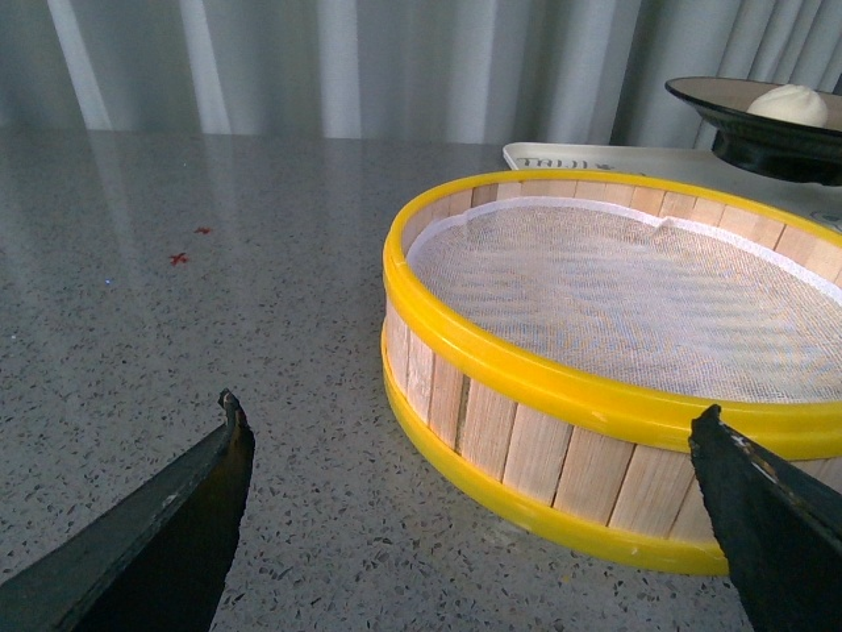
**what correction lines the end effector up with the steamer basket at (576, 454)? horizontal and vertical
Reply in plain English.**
About 0.04 m right and 0.04 m down.

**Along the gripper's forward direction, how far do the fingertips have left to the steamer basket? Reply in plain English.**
0.04 m along the approach axis.

